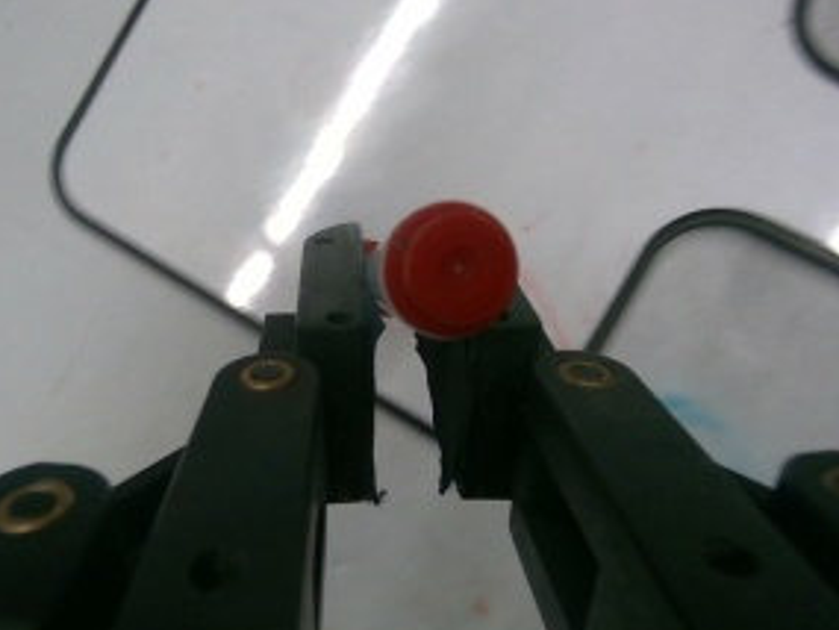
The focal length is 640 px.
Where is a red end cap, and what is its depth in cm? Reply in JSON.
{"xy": [451, 266], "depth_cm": 8.1}
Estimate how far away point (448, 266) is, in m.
0.081
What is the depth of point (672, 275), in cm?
15.6
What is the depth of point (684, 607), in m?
0.048
